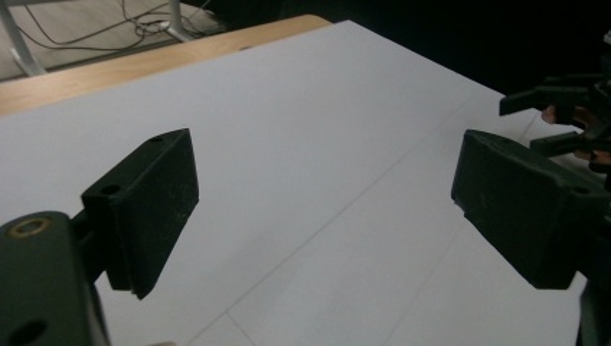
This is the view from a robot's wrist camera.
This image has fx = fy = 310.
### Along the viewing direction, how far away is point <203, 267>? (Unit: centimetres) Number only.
23.4

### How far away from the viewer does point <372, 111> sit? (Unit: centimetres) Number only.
42.5

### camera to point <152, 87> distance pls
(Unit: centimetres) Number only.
38.4

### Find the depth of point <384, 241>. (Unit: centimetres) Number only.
27.7

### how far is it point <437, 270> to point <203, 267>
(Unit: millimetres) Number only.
191

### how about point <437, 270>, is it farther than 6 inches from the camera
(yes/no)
yes

